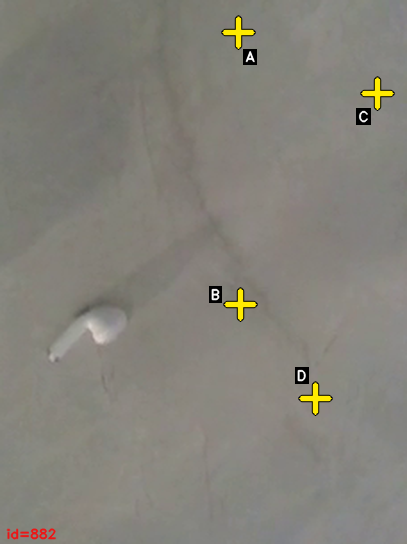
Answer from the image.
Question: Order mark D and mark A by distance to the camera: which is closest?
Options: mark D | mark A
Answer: mark A

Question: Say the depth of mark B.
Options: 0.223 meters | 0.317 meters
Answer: 0.317 meters

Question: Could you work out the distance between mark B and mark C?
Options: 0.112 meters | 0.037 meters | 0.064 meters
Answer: 0.112 meters

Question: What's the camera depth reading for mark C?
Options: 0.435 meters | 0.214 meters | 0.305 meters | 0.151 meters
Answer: 0.305 meters

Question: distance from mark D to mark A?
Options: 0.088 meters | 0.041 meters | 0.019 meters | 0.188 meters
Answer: 0.188 meters

